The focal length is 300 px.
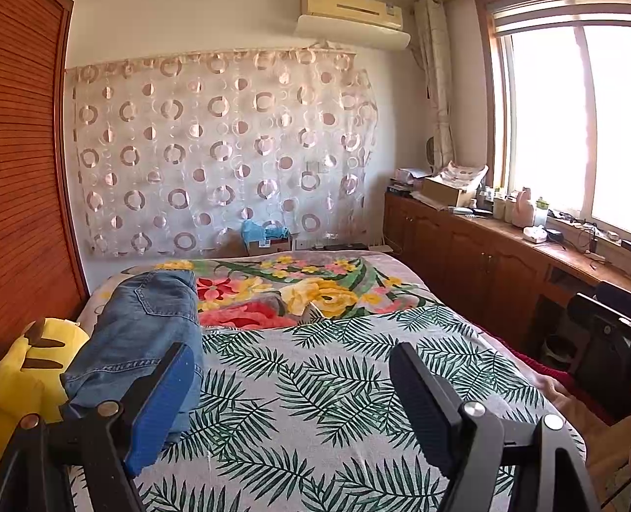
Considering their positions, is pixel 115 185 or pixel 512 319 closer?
pixel 512 319

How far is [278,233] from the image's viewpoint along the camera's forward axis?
2.056 metres

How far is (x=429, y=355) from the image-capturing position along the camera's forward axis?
466mm

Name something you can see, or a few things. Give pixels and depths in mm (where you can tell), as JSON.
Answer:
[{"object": "bed", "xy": [308, 412], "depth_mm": 348}, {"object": "pants", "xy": [141, 333], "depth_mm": 333}, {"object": "yellow plush toy", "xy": [27, 373]}]

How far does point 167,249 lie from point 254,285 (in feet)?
3.425

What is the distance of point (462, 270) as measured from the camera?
1616mm

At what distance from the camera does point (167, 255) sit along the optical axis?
1921 mm

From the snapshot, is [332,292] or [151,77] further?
[151,77]

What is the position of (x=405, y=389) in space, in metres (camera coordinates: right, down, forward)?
(0.034, 0.048, 0.100)

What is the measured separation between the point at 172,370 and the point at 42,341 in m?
0.646

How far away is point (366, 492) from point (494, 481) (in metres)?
0.269

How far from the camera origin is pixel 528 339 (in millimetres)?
1173

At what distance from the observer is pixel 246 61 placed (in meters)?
1.674

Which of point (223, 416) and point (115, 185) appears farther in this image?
point (115, 185)

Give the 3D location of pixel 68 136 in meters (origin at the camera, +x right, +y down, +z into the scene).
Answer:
(-1.625, -0.838, 1.416)

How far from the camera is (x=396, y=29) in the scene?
5.559ft

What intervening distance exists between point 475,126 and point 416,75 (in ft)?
2.256

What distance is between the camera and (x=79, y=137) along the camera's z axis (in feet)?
4.773
